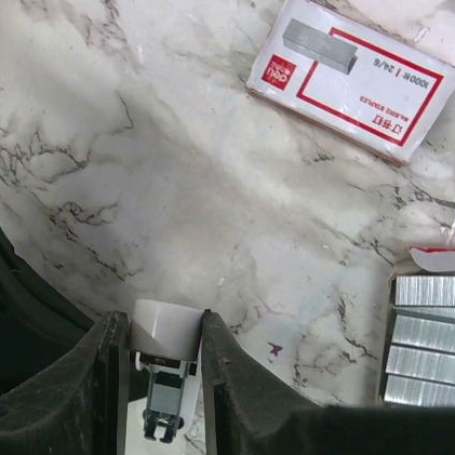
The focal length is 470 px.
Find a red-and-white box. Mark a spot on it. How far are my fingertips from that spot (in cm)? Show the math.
Where the fingertips would meet: pixel (165, 321), depth ~ 14.9 cm
Red-and-white box: pixel (333, 69), depth ~ 17.0 cm
Forward = object depth - fingertip depth = 17.0 - 14.9 = 2.1 cm
Right of the fingertips ~ 6.0 cm
Down from the fingertips ~ -8.9 cm
Distance = sqrt(forward**2 + right**2 + down**2) = sqrt(2.1**2 + 6.0**2 + (-8.9)**2) = 10.9 cm
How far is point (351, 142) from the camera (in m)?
0.18
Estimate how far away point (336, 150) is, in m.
0.19
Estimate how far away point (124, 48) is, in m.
0.20
